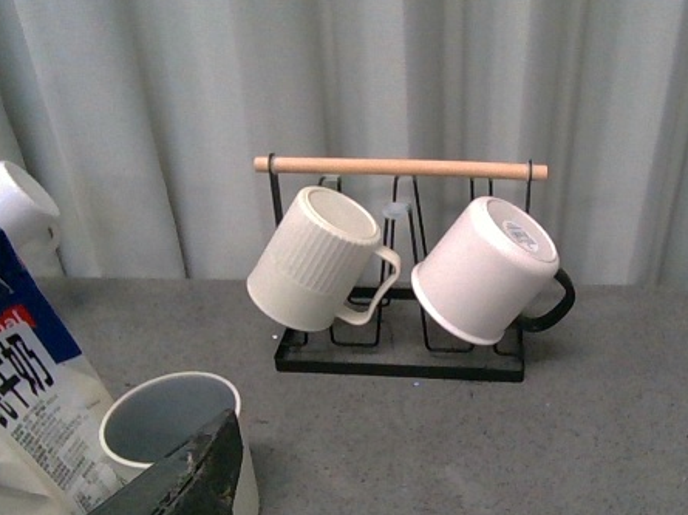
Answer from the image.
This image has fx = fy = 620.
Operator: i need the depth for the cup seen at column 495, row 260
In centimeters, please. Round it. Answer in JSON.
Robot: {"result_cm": 46}
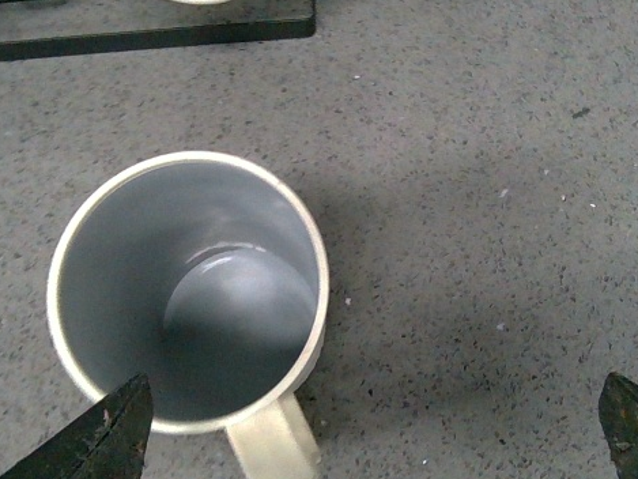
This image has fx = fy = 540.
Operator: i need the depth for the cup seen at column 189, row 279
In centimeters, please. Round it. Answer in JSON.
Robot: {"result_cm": 25}
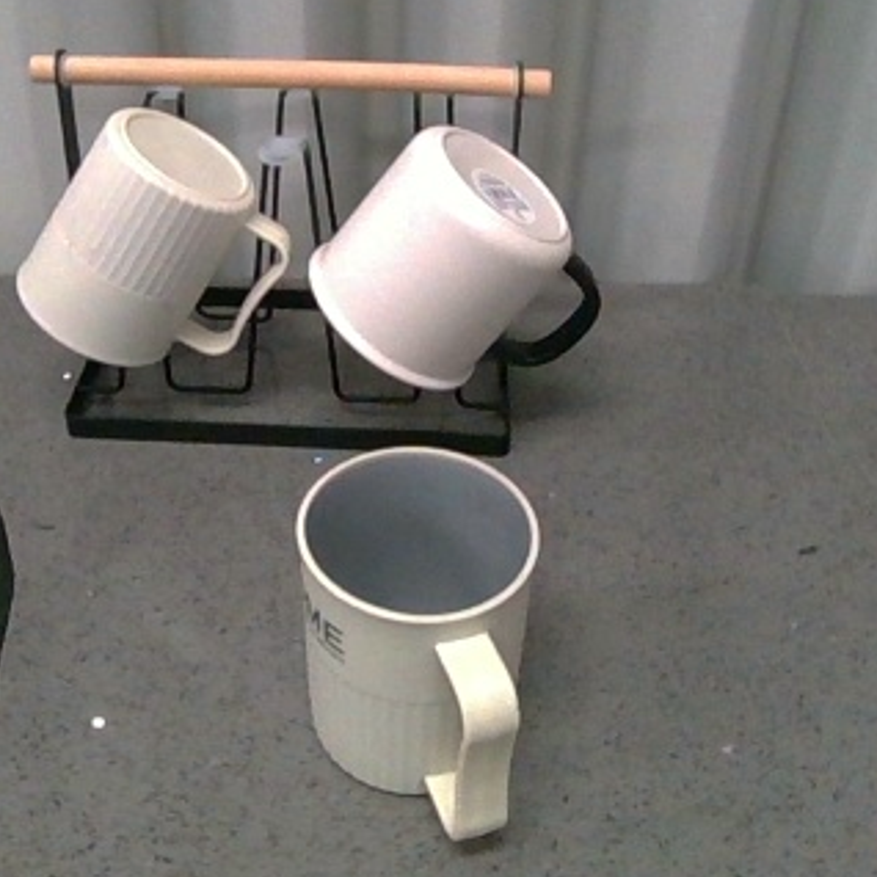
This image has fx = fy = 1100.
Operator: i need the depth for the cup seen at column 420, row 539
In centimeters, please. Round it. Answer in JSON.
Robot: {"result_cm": 43}
